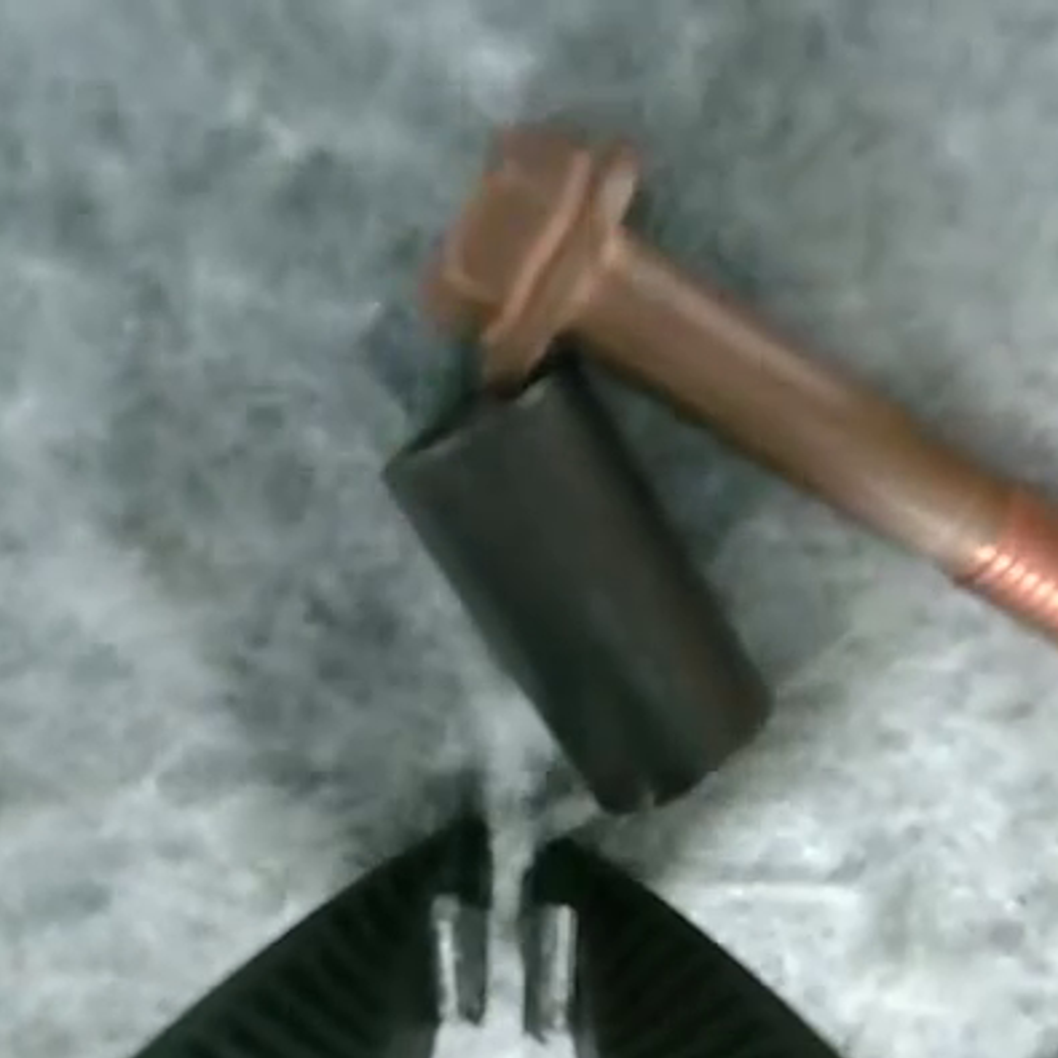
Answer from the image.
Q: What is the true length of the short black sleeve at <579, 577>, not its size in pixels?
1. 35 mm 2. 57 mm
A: 1
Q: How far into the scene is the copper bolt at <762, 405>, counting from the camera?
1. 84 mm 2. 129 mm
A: 1
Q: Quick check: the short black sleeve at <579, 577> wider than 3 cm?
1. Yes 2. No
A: 2
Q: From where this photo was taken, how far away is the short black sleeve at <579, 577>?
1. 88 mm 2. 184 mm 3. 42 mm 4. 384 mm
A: 1
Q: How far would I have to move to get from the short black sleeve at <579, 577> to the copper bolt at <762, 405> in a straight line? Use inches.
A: 0.7 in
